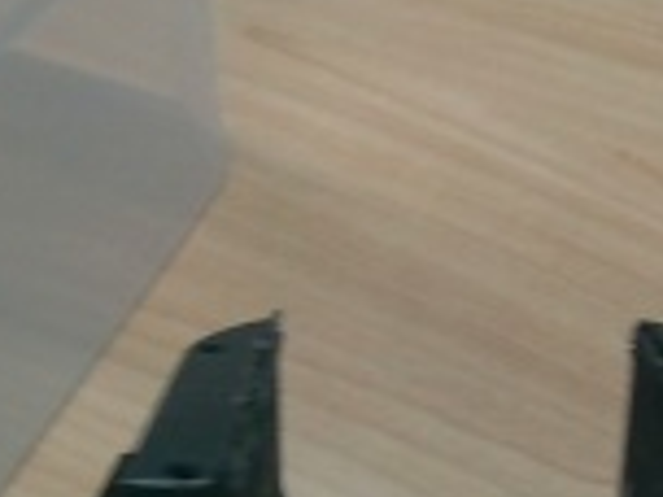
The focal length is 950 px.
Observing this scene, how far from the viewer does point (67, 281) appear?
19.7 cm

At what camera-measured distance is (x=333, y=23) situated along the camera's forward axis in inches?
11.68

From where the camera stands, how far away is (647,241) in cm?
23.8

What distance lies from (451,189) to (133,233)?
0.280 ft

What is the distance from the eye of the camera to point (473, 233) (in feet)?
0.792

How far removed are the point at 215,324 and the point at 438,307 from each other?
2.09 inches

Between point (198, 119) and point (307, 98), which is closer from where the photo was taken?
point (198, 119)

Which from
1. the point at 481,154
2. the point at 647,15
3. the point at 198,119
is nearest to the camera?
the point at 198,119

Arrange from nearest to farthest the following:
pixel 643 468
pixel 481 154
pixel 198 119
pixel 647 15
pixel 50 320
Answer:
pixel 643 468 < pixel 50 320 < pixel 198 119 < pixel 481 154 < pixel 647 15

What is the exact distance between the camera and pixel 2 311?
181 millimetres

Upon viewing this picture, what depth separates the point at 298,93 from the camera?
0.276 metres

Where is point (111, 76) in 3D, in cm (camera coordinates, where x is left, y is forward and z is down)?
(4.2, 18.6, -3.2)

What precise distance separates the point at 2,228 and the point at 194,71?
61 mm

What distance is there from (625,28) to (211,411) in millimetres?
248

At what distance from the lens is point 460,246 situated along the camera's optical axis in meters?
0.239

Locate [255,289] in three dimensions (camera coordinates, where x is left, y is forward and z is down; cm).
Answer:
(1.8, 23.1, 1.0)

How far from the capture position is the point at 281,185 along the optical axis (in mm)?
253

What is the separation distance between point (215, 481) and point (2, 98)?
0.108 meters

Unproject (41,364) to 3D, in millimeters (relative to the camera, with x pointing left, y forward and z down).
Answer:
(60, 200, 24)

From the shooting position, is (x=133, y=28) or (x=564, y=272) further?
(x=564, y=272)

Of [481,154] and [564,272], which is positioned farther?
[481,154]

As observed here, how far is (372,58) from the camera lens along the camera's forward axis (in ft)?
0.939
